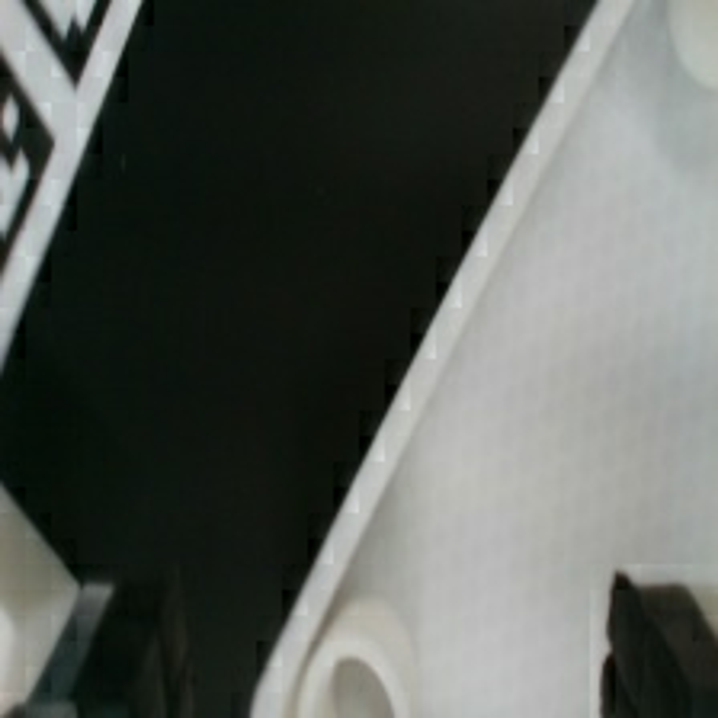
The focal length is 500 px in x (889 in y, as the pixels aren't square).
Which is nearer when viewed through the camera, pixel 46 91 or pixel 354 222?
pixel 354 222

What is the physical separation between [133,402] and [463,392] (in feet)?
0.401

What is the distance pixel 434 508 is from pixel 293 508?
0.161 ft

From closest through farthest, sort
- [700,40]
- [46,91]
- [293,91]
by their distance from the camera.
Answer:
[700,40]
[293,91]
[46,91]

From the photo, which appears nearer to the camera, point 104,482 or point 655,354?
point 655,354

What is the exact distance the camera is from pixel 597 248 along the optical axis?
15.6 cm

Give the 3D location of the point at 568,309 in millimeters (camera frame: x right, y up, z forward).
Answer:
(63, 8, 157)

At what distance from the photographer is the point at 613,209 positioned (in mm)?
155

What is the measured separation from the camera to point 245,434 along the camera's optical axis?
0.594 feet

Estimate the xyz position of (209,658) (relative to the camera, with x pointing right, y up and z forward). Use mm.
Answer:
(-55, -61, 182)

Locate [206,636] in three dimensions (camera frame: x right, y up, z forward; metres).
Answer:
(-0.056, -0.057, 0.182)

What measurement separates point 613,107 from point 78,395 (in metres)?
0.198

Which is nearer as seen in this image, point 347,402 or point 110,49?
point 347,402

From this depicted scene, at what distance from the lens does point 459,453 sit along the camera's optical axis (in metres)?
0.162

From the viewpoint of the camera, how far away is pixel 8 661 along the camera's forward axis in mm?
197

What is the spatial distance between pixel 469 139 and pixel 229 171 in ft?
0.282

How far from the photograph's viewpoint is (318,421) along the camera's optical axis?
175 mm

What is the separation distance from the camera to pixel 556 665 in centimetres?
15.5

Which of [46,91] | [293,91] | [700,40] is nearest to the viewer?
[700,40]

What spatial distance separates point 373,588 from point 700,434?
0.101 metres

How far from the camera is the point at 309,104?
0.588 ft

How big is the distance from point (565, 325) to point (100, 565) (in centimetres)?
17.3

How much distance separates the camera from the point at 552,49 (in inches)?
6.39
